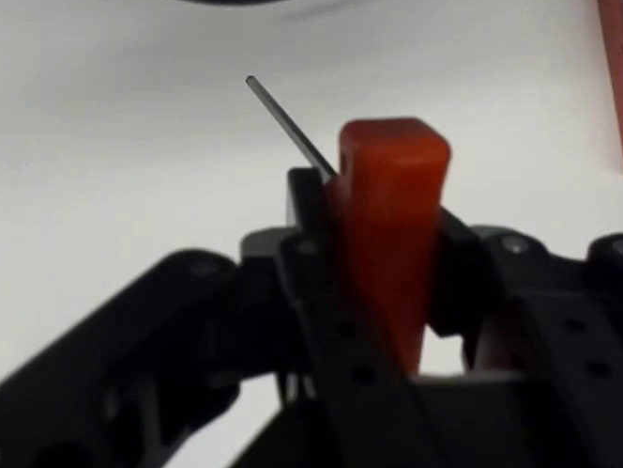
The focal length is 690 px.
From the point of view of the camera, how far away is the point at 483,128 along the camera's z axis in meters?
0.363

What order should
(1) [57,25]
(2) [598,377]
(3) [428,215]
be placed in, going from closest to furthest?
(2) [598,377] < (3) [428,215] < (1) [57,25]

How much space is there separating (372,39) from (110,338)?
281 millimetres

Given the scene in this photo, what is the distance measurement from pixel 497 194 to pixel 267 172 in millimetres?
122

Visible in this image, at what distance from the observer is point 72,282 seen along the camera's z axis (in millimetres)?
382

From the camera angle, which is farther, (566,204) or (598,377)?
(566,204)

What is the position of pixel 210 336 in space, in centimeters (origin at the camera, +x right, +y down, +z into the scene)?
(-1.7, 1.7, 11.6)

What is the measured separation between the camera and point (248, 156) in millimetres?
363

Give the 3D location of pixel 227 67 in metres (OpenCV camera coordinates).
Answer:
(-0.044, -0.087, 0.352)

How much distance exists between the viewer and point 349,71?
1.159ft

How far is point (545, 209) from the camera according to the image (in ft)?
1.229

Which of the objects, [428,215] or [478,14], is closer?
[428,215]

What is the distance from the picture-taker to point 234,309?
0.119m

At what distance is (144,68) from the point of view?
0.351 m

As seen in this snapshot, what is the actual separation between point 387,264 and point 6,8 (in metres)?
0.294

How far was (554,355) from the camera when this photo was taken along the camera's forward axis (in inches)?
3.68

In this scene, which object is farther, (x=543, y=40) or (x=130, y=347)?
(x=543, y=40)

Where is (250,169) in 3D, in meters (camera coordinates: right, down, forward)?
(-0.033, -0.034, 0.365)

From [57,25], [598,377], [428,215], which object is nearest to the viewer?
[598,377]

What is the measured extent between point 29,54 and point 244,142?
12.3 centimetres

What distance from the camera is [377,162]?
13.1cm

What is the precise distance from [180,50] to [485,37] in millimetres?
155

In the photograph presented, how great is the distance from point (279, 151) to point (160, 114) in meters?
0.066
